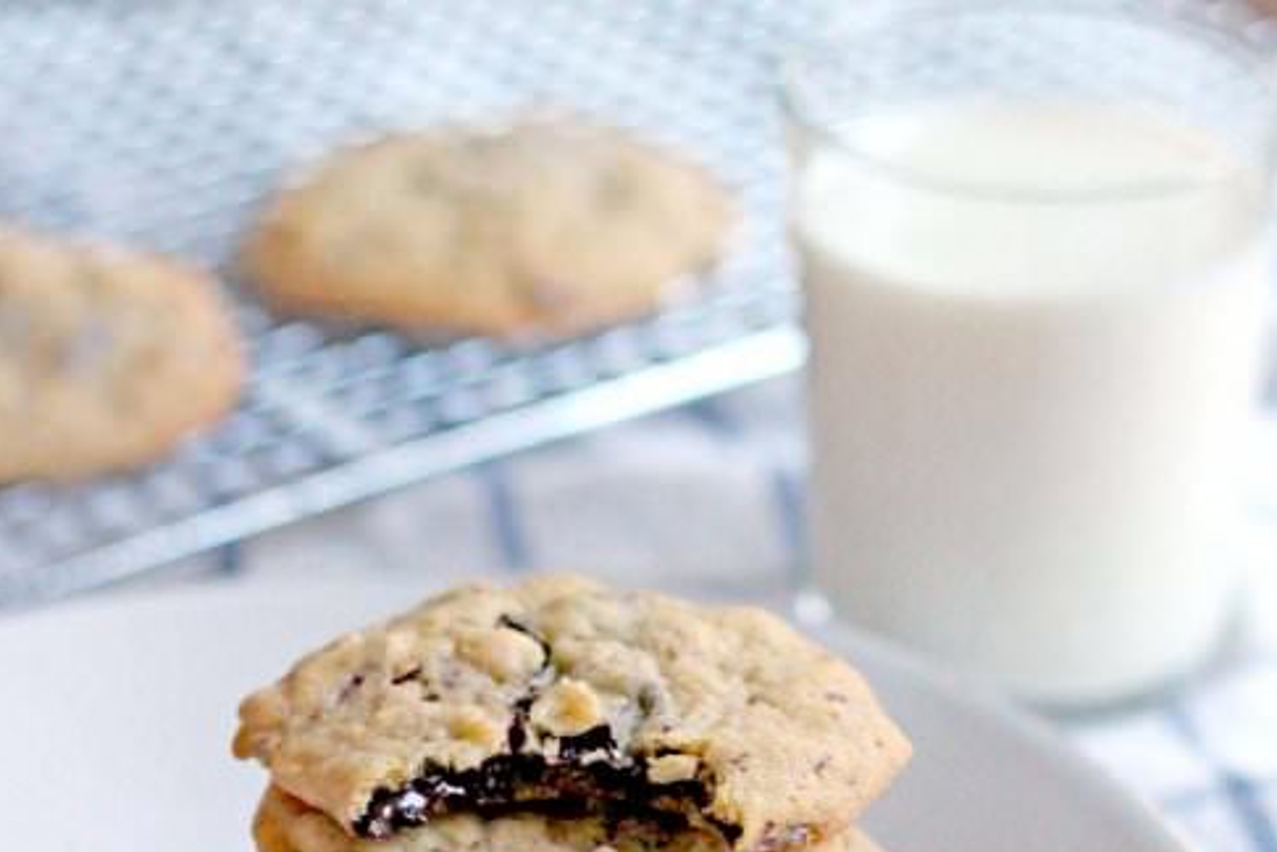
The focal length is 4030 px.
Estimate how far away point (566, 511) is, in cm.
68.8
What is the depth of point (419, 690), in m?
0.475
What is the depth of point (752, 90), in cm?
80.8
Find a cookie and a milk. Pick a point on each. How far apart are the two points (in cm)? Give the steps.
Cookie: at (576, 713), depth: about 46.5 cm
Milk: at (1033, 385), depth: about 60.4 cm
Gap in the image plane: about 8.3 cm
Depth gap = 60.4 - 46.5 = 13.9 cm
Distance = sqrt(gap in the image plane^2 + depth gap^2) = sqrt(8.3^2 + 13.9^2) = 16.2 cm
